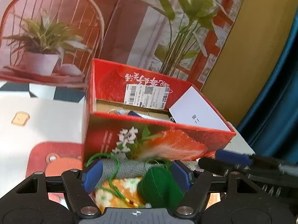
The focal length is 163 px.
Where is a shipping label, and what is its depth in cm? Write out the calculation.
Position in the image: (146, 95)
Edges: (145, 108), (147, 85)
Span in the image = sqrt((147 - 145)^2 + (108 - 85)^2) = 23 px
Actual span: about 6.4 cm
Distance from the camera = focal length * actual span / span in the image = 163 * 6.4 / 23 = 45.4 cm
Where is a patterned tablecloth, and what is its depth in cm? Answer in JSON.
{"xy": [20, 129], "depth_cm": 24.1}
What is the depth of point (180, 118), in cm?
43.7
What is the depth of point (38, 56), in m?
0.46
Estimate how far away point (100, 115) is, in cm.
18.0
